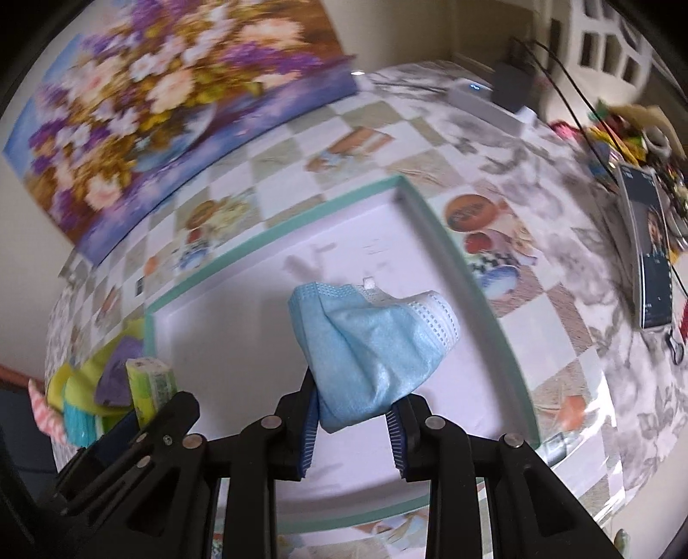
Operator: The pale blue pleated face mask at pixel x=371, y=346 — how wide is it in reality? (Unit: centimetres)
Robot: About 6.6 cm across.
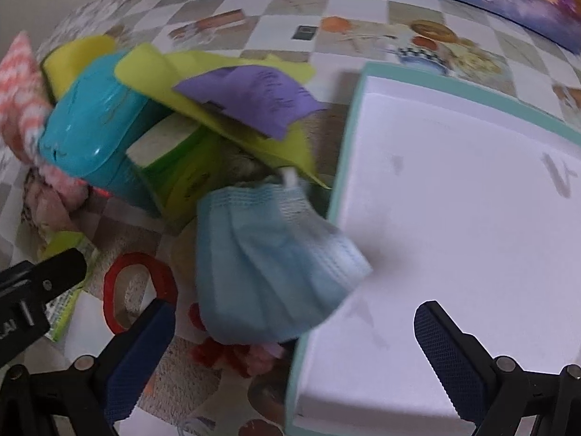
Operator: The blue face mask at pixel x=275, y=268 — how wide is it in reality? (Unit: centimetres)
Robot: About 7.0 cm across.
